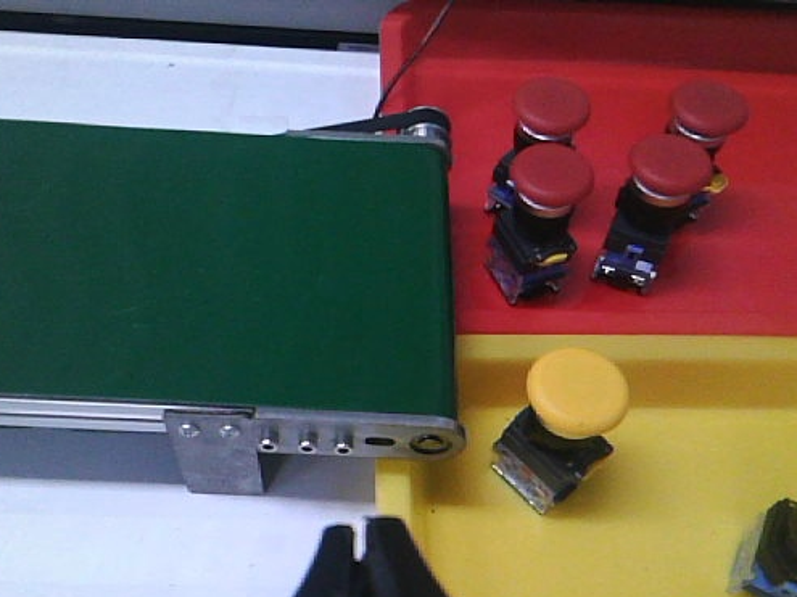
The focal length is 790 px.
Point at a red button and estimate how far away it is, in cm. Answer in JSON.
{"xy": [549, 172], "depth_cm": 35.8}
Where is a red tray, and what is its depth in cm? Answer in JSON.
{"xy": [778, 258], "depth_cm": 43.6}
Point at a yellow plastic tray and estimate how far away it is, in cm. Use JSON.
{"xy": [599, 596], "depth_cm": 32.8}
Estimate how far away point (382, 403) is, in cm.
29.7
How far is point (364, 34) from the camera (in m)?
0.532
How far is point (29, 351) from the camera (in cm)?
30.4
